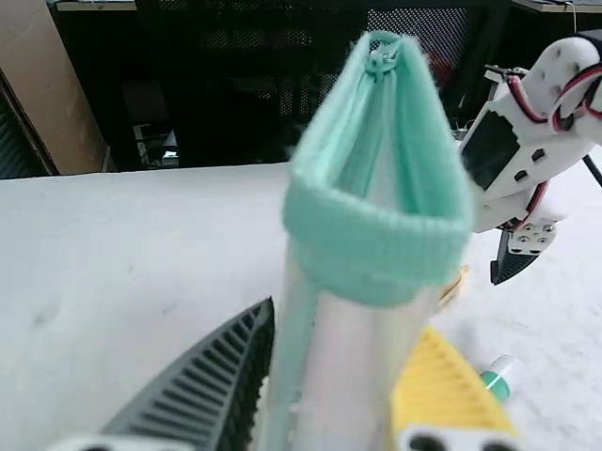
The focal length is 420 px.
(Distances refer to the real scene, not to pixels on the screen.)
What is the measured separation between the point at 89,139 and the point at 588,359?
1245 millimetres

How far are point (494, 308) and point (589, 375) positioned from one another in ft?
0.24

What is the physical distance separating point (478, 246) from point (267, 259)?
19.2 centimetres

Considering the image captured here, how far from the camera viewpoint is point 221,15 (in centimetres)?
47.4

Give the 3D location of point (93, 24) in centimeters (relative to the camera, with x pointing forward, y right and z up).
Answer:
(130.2, -63.5, 61.4)

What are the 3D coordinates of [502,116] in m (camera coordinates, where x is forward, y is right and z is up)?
(0.204, 0.097, 0.052)

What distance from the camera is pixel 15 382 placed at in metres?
0.27

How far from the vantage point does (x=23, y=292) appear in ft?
1.07

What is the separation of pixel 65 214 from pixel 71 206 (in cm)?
1.3

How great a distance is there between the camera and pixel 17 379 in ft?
0.88

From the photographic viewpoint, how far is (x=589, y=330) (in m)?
0.31

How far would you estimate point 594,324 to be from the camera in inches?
12.53

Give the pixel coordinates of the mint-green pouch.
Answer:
(376, 215)

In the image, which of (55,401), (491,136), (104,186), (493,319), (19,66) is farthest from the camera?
(19,66)

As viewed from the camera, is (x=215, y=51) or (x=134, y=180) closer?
(x=134, y=180)

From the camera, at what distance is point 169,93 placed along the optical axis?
58.7cm

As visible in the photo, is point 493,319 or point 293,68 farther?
point 293,68

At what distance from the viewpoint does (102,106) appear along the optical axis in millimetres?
1358
